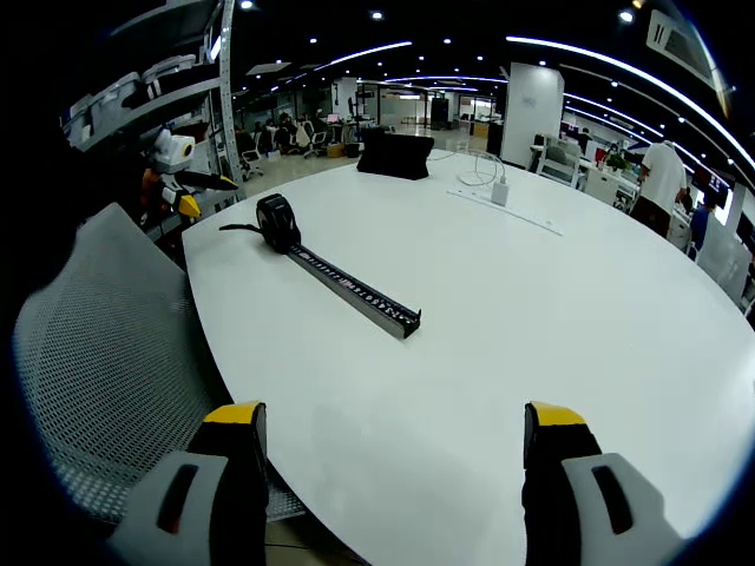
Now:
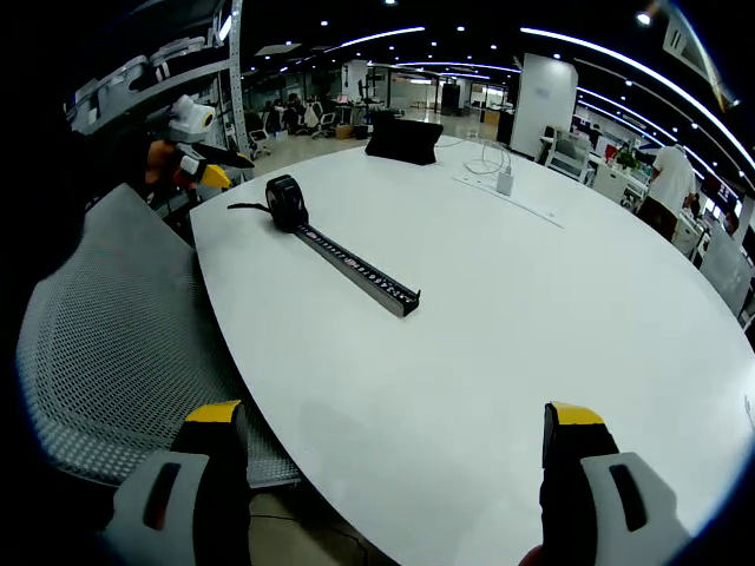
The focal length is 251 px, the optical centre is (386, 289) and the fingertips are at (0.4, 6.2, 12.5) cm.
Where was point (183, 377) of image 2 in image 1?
[175, 407]
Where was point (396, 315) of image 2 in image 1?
[396, 338]
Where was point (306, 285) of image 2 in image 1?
[300, 309]
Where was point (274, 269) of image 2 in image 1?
[266, 292]
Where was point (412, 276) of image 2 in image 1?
[409, 294]
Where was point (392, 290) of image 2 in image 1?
[391, 311]
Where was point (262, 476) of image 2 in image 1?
[270, 510]
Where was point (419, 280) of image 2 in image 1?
[418, 298]
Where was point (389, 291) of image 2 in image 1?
[388, 312]
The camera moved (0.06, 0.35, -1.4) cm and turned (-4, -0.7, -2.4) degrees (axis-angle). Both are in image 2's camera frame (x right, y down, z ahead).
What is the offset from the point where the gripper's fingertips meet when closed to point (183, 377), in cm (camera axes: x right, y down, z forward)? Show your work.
Match in image 1: (175, 407)
Lens distortion: too large to triangulate
Depth by eye ≈ 16.9 cm
Right of the camera ≈ -19.3 cm
Down from the camera ≈ 8.4 cm
Offset = (right, down, depth) - fingertips = (-19.3, 8.4, 16.9) - (0.4, 6.2, 12.5) = (-19.7, 2.2, 4.4) cm
Would closing now pinch that exact spot? no
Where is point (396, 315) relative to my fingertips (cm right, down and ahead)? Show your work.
Match in image 1: (396, 338)
Lens distortion: small
Corrected for the turn = (396, 338) rotated by (4, 0.7, 2.4) degrees = (397, 320)
Shift in y = 320 - 315 = 5 px, too small to triangulate
Depth by eye ≈ 26.4 cm
Right of the camera = (x - centre x) * depth / focal length = (396 - 386) * 26.4 / 251 = 1.1 cm
Down from the camera = (y - centre y) * depth / focal length = (315 - 289) * 26.4 / 251 = 2.7 cm
Offset = (right, down, depth) - fingertips = (1.1, 2.7, 26.4) - (0.4, 6.2, 12.5) = (0.7, -3.5, 13.9) cm
Would closing now pinch that exact spot? no
